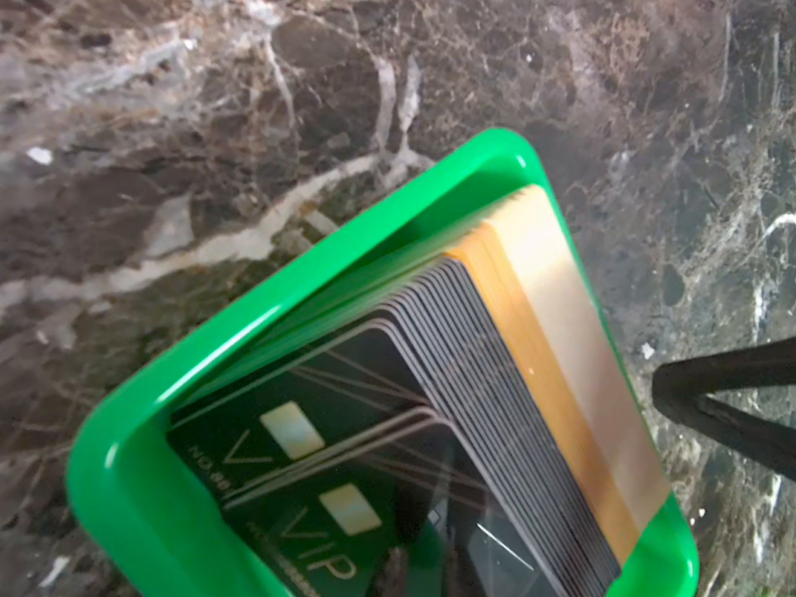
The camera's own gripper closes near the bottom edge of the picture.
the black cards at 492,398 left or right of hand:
right
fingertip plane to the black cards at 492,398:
0.6 in
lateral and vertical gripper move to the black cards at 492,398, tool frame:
right by 0.6 in, up by 1.1 in
